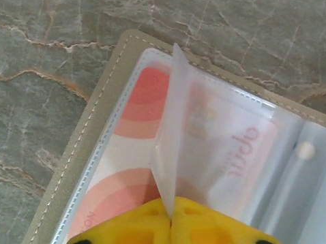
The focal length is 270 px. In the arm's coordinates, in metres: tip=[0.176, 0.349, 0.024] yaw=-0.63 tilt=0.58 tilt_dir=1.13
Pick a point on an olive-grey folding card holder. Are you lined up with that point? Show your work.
Olive-grey folding card holder: at (81, 155)
Spot straight below the gripper: (176, 204)
Offset right in the image: about -0.039 m
Offset up in the image: about 0.019 m
Image right, in the arm's axes = (cos(yaw), sin(yaw)) = (cos(-0.63), sin(-0.63)) = (0.808, -0.589)
Image up, in the arm's axes = (-sin(yaw), cos(yaw)) = (0.589, 0.808)
Move = offset right * image right + offset up * image up = -0.039 * (0.808, -0.589) + 0.019 * (0.589, 0.808) = (-0.020, 0.038) m
Goal = tip + move = (0.176, 0.349) + (-0.020, 0.038) = (0.156, 0.387) m
Length of the move = sqrt((-0.020)^2 + 0.038^2) = 0.043 m
Lined up (within 0.02 m)? 0.043 >= 0.02, so no
